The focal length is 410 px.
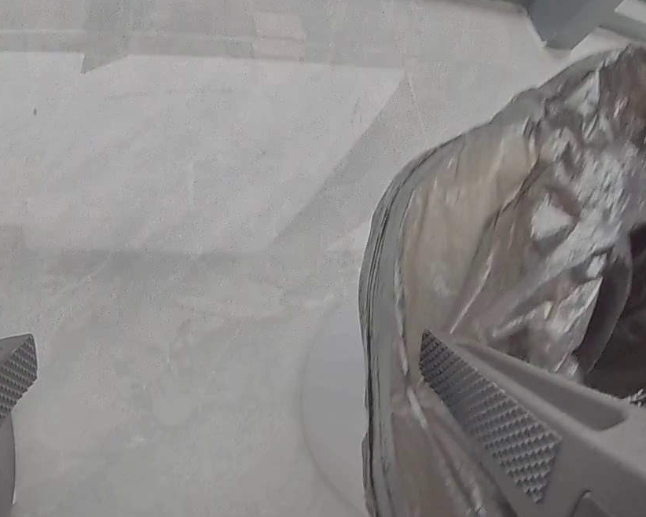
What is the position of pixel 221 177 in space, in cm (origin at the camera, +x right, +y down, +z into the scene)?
(-8.3, -6.5, 32.8)

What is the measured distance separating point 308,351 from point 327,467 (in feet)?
0.293

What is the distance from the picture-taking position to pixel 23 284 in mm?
257

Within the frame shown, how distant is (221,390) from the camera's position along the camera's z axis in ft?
0.972

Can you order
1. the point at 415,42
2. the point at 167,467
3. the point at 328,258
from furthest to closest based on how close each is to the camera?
1. the point at 415,42
2. the point at 328,258
3. the point at 167,467

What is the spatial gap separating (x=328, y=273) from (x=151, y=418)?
0.567 ft

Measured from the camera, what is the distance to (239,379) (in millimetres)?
302

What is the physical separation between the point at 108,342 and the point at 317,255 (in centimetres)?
17.5

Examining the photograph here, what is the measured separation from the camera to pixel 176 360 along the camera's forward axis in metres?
0.289

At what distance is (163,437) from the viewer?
27.6 centimetres

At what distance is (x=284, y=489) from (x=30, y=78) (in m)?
0.405

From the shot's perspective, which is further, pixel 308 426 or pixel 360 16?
pixel 360 16

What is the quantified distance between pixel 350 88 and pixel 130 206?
24.5cm

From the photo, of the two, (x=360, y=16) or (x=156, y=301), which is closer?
(x=156, y=301)

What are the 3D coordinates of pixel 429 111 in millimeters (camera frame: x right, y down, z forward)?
(119, -151, 422)

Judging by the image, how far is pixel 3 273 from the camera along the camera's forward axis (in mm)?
253

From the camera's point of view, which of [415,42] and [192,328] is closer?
[192,328]

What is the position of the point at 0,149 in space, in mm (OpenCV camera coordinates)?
(-267, -77, 264)

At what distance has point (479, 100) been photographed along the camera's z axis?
1.491 ft

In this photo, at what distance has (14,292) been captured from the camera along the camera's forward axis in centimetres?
25.4

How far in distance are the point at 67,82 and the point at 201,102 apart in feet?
0.419

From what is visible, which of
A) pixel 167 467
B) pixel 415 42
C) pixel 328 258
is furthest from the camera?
pixel 415 42

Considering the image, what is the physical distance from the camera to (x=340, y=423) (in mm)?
313
